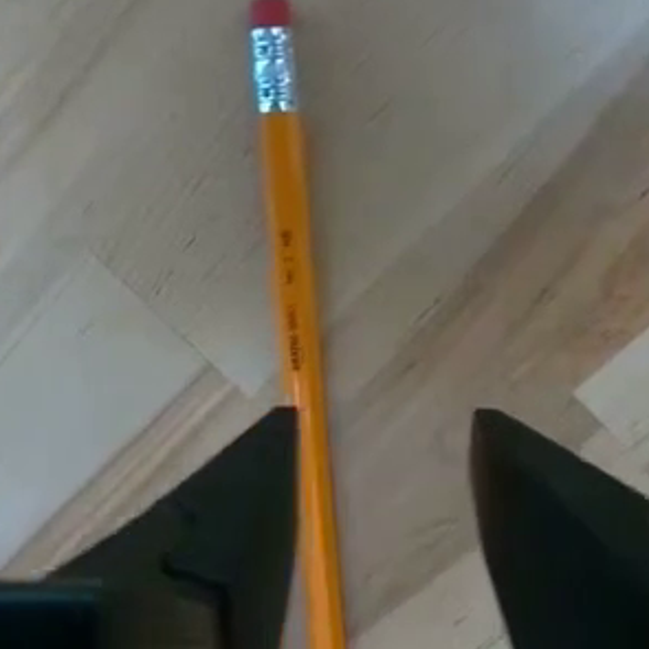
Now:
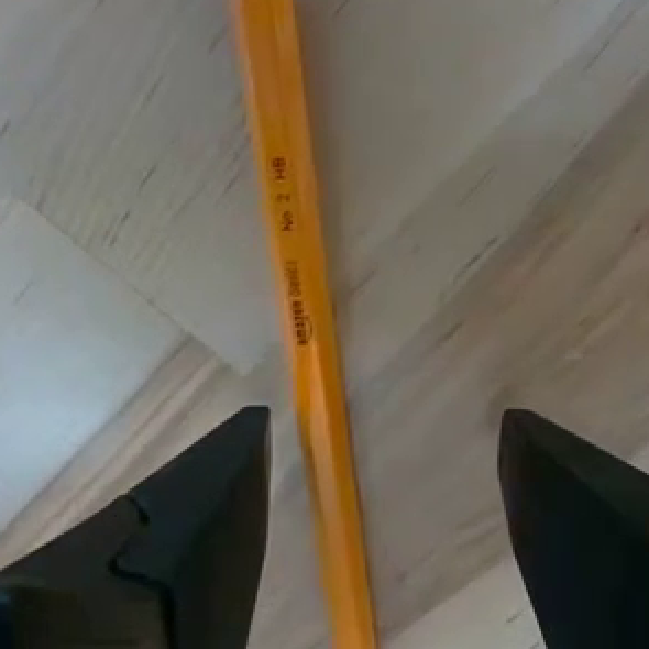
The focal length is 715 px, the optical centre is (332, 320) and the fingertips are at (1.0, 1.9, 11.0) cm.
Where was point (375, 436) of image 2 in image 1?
[348, 450]
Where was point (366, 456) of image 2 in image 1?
[341, 467]
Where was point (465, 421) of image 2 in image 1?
[420, 440]
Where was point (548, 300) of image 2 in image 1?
[480, 345]
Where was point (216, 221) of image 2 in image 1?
[237, 276]
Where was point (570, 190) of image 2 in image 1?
[491, 266]
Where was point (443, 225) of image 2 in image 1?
[402, 286]
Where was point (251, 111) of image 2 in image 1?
[269, 199]
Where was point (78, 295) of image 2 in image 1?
[128, 330]
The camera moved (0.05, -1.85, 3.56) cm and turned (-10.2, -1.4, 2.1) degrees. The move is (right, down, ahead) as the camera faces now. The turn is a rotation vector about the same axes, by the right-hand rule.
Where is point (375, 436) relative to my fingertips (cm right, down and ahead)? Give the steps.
Match in image 1: (348, 450)
Lens distortion: small
Corrected for the turn = (348, 450) rotated by (10.2, 1.4, -2.1) degrees = (368, 320)
Disparity in y = 320 − 436 = -116 px
Pixels from centre = 320 − 320 = 0 px
Depth = (focal length × move down − pixels from centre × move ahead) / disparity = (715 × (-1.85) − 0 × 3.56) / (-116) = (-1322.75 − 0) / (-116) = -1322.75 / (-116) = 11.4 cm
Right of the camera = (x − centre x) × depth / focal length = (375 − 332) × 11.4 / 715 = 0.7 cm
Down from the camera = (y − centre y) × depth / focal length = (436 − 320) × 11.4 / 715 = 1.8 cm
Offset = (right, down, depth) − fingertips = (0.7, 1.8, 11.4) − (1.0, 1.9, 11.0) = (-0.3, -0.1, 0.4) cm
Between the fingers? yes
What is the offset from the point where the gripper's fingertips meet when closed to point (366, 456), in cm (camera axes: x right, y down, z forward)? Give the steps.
Match in image 1: (341, 467)
Lens distortion: small
Corrected for the turn = (341, 467) rotated by (10.2, 1.4, -2.1) degrees = (361, 337)
Disparity in y = 337 − 456 = -119 px
Pixels from centre = 337 − 320 = 17 px
Depth = (focal length × move down − pixels from centre × move ahead) / disparity = (715 × (-1.85) − 17 × 3.56) / (-119) = (-1322.75 − 60.52) / (-119) = -1383.27 / (-119) = 11.6 cm
Right of the camera = (x − centre x) × depth / focal length = (366 − 332) × 11.6 / 715 = 0.6 cm
Down from the camera = (y − centre y) × depth / focal length = (456 − 320) × 11.6 / 715 = 2.2 cm
Offset = (right, down, depth) − fingertips = (0.6, 2.2, 11.6) − (1.0, 1.9, 11.0) = (-0.4, 0.3, 0.6) cm
Between the fingers? maybe
